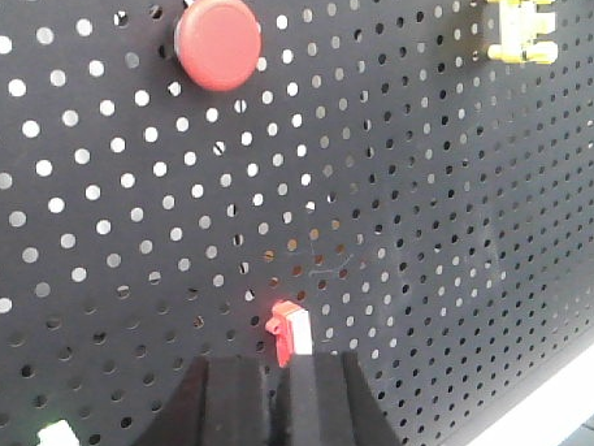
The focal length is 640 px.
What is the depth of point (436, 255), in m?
0.406
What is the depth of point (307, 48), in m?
0.316
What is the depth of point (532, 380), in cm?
52.2
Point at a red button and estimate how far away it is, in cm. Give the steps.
Position in the image: (216, 33)
Opposite edges: (186, 9), (251, 75)
Apparent size = sqrt((251 - 186)**2 + (75 - 9)**2) = 93 px
Actual size ~ 3.7 cm
Depth = focal length * actual size / apparent size = 640 * 3.7 / 93 = 25.5 cm
